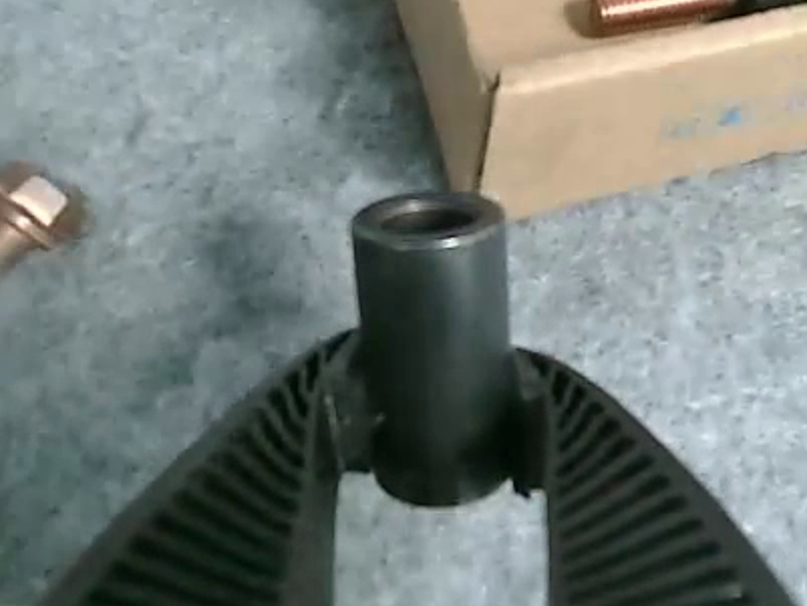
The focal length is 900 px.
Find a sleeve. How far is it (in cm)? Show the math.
Position in the image: (433, 313)
Edges: (424, 192), (447, 505)
Span in pixels = sqrt((447 - 424)^2 + (505 - 192)^2) = 314 px
Actual span: about 3.9 cm
Distance from the camera = focal length * actual span / span in pixels = 900 * 3.9 / 314 = 11.2 cm
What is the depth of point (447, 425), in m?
0.110
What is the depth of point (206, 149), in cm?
17.2
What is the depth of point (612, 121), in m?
0.146
